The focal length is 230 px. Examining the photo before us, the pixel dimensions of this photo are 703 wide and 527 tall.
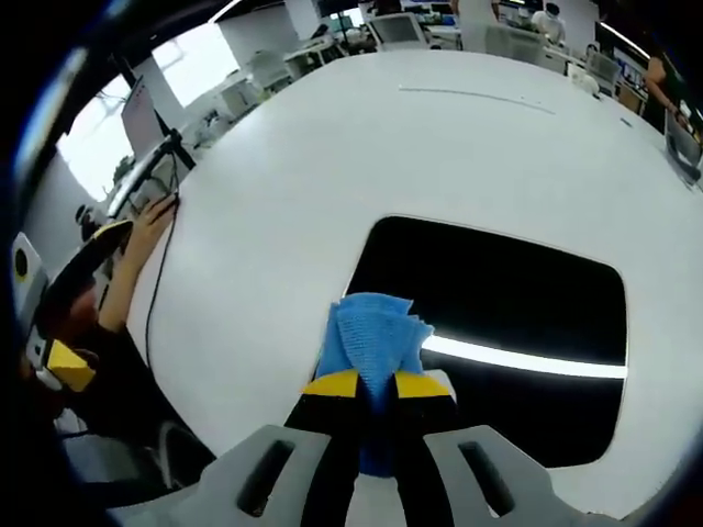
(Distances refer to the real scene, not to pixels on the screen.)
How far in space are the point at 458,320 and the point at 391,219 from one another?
0.304ft

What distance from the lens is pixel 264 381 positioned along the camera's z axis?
0.471 ft

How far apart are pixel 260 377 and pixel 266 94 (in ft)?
11.420

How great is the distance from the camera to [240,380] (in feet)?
0.482

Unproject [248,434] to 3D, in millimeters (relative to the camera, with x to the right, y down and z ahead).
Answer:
(-87, 124, 124)

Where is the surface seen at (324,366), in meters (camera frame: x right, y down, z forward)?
(-0.021, 0.050, 0.112)

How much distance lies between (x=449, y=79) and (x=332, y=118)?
0.279 metres

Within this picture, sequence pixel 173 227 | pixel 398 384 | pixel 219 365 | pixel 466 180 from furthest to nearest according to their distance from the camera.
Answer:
pixel 173 227 > pixel 466 180 > pixel 219 365 > pixel 398 384

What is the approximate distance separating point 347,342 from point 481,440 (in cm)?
7.5

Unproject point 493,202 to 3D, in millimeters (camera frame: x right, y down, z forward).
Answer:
(111, -57, 172)

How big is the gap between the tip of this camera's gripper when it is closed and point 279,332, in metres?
0.082

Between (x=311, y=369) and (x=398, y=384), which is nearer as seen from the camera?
(x=398, y=384)

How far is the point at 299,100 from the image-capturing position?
430 mm

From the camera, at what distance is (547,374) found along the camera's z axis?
0.099 m

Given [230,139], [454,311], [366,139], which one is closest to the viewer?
[454,311]

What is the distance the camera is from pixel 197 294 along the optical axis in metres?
0.201

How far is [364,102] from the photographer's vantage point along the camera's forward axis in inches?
12.88

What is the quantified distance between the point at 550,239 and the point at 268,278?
0.787 feet

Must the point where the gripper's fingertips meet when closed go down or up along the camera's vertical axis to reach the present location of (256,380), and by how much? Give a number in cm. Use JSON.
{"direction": "down", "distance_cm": 2.8}

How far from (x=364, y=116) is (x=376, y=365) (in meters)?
0.335

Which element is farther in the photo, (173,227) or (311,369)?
(173,227)

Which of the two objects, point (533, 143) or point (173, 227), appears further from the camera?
point (173, 227)

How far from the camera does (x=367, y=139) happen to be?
0.256m

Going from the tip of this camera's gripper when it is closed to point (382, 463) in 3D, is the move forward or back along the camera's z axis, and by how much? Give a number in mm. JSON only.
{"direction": "back", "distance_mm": 47}

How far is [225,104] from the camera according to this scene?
111.49 inches

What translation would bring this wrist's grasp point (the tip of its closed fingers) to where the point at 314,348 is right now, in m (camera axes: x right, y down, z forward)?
(-0.046, -0.001, 0.021)

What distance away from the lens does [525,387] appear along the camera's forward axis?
0.331ft
